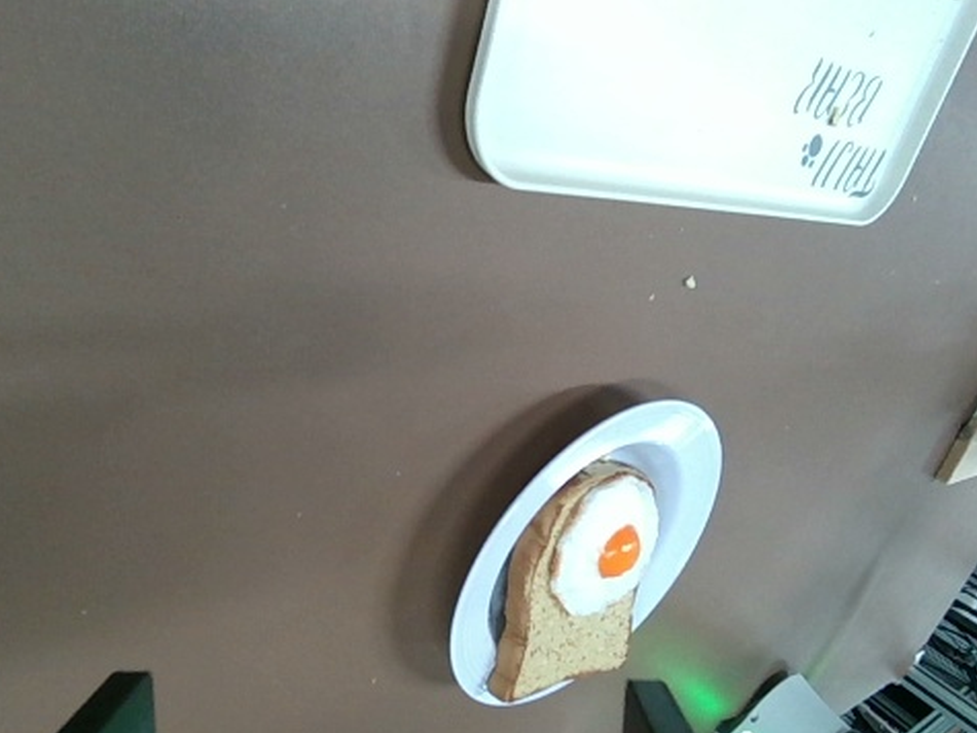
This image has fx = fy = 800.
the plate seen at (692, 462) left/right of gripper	right
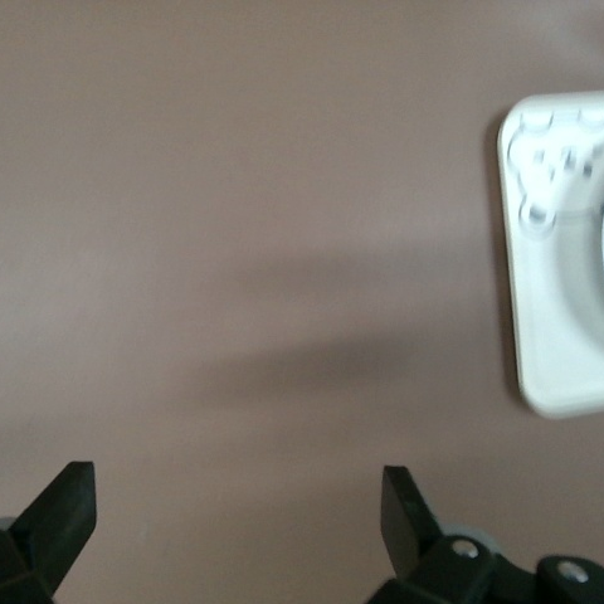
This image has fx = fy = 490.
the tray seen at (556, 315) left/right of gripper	right
